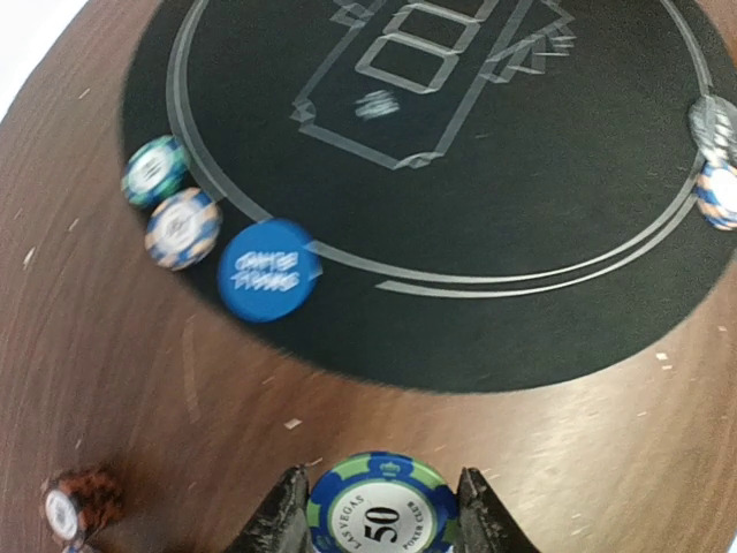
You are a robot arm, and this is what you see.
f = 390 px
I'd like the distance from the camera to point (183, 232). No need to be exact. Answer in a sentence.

Point (183, 232) is at a depth of 182 millimetres.

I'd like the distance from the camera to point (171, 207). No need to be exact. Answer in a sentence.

Point (171, 207) is at a depth of 185 millimetres.

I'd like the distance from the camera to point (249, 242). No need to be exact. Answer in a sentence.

Point (249, 242) is at a depth of 184 millimetres.

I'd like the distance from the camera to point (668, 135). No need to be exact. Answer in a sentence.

Point (668, 135) is at a depth of 182 millimetres.

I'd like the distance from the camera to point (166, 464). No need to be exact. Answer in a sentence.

Point (166, 464) is at a depth of 176 millimetres.

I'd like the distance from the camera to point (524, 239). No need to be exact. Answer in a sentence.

Point (524, 239) is at a depth of 179 millimetres.

